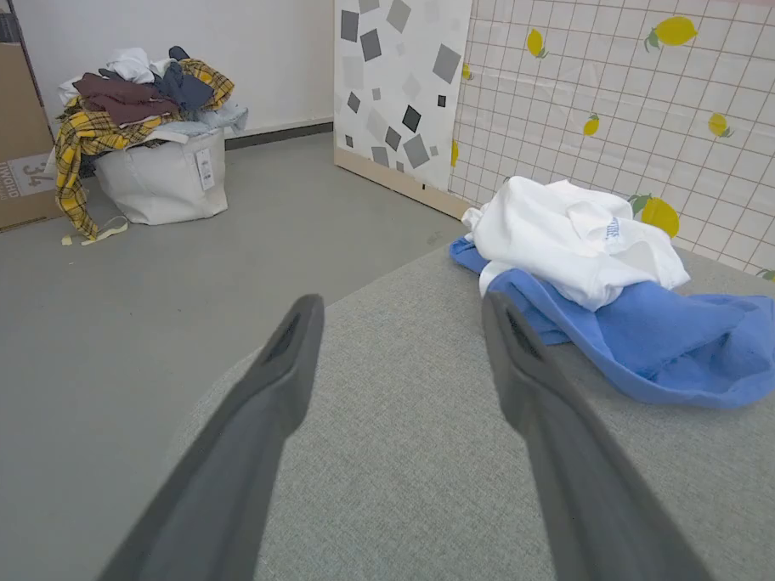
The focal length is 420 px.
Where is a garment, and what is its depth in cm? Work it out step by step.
Location: (681, 348)
Endpoints: (627, 395), (638, 284)
Span in the image = √((638 − 627)² + (395 − 284)²) = 112 px
Physical span ≈ 7.3 cm
Distance from the camera = focal length × physical span ÷ span in the image = 420 × 7.3 ÷ 112 = 27.4 cm
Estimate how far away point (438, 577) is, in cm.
18.7
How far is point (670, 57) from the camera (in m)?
0.785
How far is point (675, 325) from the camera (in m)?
0.254
